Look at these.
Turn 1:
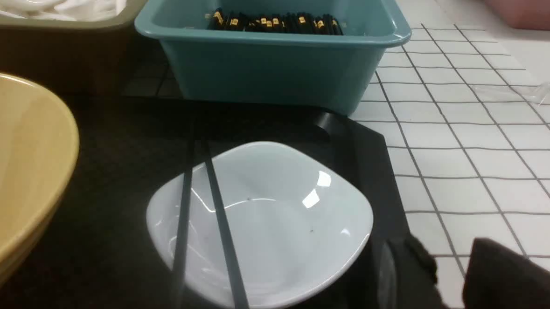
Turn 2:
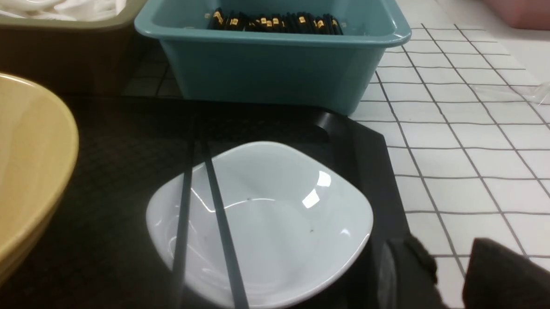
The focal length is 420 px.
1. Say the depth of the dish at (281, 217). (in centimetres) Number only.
29.7
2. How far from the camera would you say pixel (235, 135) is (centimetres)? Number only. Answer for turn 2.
38.6
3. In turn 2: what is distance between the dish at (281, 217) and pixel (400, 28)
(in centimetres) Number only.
19.4
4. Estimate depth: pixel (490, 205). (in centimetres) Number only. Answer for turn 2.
33.3
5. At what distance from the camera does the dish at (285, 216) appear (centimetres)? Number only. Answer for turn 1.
29.8
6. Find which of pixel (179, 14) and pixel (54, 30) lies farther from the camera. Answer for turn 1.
pixel (179, 14)
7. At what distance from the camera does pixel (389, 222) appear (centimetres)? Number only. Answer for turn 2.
26.6
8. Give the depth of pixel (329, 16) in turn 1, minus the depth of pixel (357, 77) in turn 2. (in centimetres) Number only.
22.9
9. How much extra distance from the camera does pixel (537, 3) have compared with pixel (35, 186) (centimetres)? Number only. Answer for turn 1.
34.6
